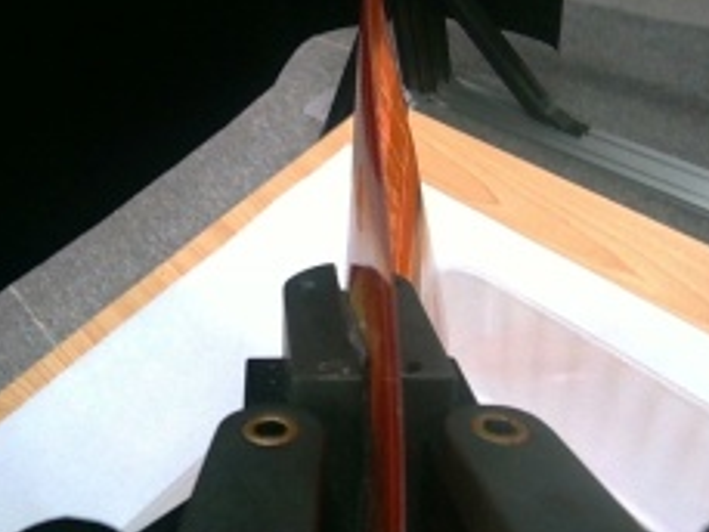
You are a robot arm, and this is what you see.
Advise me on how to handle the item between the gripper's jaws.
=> Keep a gentle but steady grip on it, as it is thin and glossy and could bend or slip.
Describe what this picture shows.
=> A black gripper holds a thin, shiny orange-red item edge-on above a white surface with a wood-look border, with grey carpet-like material behind it.
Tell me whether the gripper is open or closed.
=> It is closed on a thin, shiny item.
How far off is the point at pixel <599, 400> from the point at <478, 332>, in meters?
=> approx. 0.05 m
